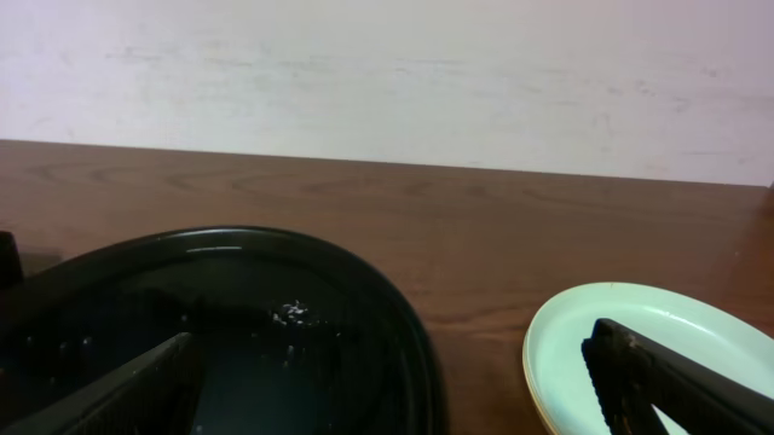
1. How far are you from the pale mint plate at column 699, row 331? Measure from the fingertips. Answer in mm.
From the fingertips, the distance to the pale mint plate at column 699, row 331 comes to 331 mm.
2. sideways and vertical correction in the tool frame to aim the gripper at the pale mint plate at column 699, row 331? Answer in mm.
Aligning the claw with the pale mint plate at column 699, row 331 in the gripper's frame takes 248 mm right and 139 mm down.
